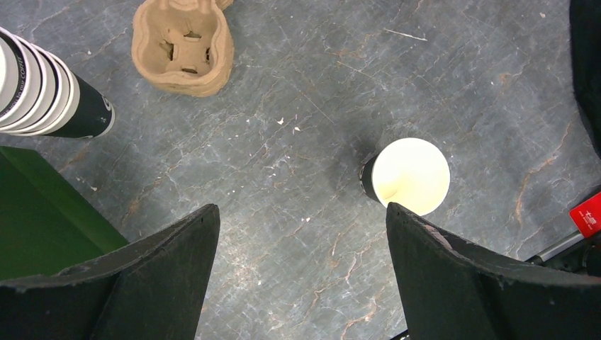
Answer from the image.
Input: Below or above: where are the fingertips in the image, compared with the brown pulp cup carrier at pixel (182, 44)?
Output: below
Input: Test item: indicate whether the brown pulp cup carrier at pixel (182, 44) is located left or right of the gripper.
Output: left
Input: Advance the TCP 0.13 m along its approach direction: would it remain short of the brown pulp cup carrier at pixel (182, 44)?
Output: yes
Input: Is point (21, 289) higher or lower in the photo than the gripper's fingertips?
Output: lower
